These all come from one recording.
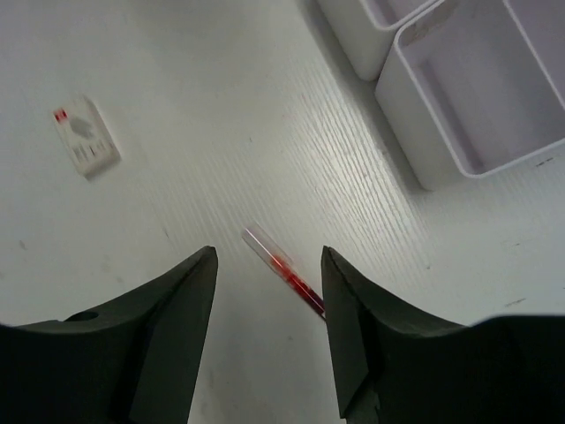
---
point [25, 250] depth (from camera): 27.7 centimeters
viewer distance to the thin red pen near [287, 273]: 25.9 centimeters
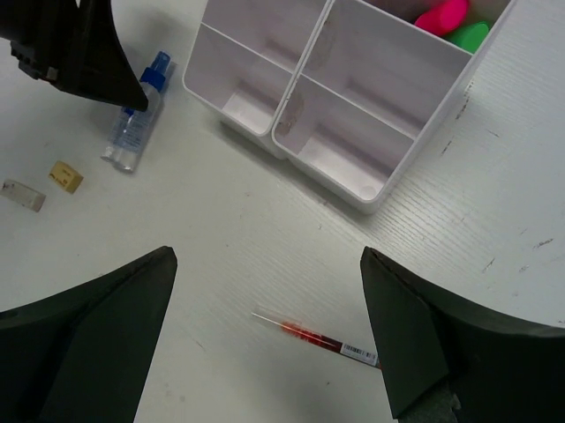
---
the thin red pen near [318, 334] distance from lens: 30.0 centimeters
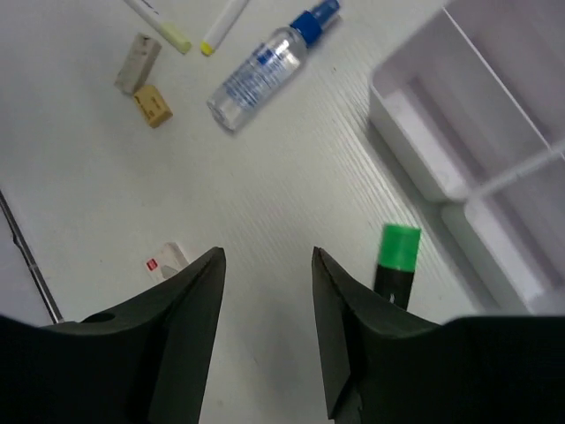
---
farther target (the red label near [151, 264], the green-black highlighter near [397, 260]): the red label
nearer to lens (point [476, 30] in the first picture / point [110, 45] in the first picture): point [476, 30] in the first picture
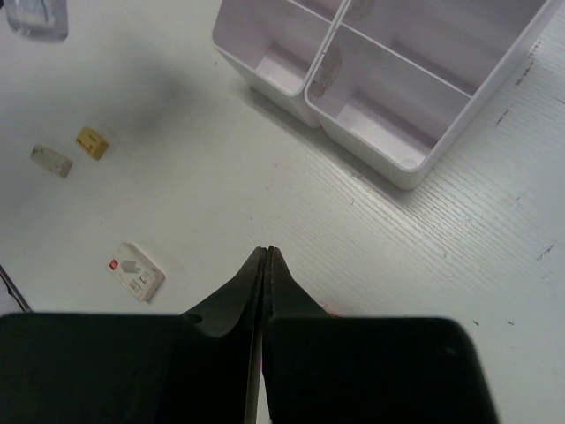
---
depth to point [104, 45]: 40.1 centimeters
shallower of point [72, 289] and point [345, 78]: point [345, 78]
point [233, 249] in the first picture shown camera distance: 26.4 centimeters
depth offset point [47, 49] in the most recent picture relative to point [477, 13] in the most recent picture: 23.1 centimeters
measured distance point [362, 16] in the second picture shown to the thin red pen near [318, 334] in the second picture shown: 24.7 centimeters
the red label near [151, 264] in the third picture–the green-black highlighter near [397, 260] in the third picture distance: 20.3 centimeters
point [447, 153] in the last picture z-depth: 27.0 centimeters
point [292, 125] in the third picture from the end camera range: 27.9 centimeters
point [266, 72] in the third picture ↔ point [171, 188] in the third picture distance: 13.1 centimeters
